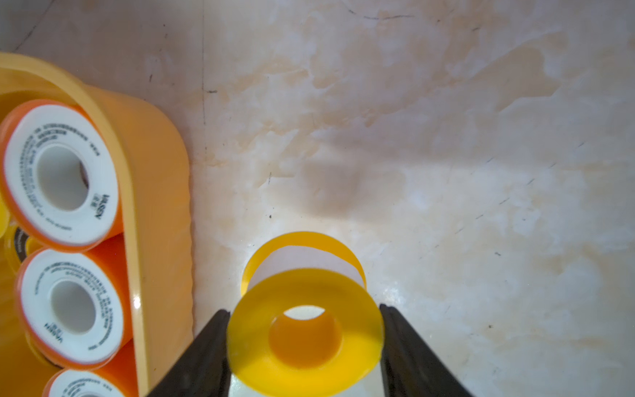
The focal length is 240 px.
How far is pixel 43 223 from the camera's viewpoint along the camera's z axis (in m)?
0.127

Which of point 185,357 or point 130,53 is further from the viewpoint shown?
point 130,53

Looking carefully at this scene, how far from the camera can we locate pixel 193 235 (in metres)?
0.176

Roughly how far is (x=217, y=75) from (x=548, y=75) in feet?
0.623

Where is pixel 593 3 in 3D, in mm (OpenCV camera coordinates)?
(141, -93, 127)

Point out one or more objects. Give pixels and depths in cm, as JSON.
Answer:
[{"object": "yellow spool", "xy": [252, 345], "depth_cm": 8.7}, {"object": "storage box", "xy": [161, 169], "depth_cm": 12.5}]

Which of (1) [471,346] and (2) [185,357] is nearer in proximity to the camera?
(2) [185,357]

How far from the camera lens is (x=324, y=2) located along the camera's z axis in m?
0.134

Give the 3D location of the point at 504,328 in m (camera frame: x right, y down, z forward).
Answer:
(0.127, 0.081, 0.176)

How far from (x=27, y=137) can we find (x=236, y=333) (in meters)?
0.145

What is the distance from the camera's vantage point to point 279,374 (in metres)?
0.093

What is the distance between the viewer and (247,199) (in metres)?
0.166

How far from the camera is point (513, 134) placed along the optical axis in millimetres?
145

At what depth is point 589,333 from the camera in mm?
173

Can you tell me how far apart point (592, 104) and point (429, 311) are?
5.78 inches

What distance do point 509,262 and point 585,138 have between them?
0.256 feet

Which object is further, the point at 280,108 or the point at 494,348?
the point at 494,348

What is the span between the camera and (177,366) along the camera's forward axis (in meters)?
0.068
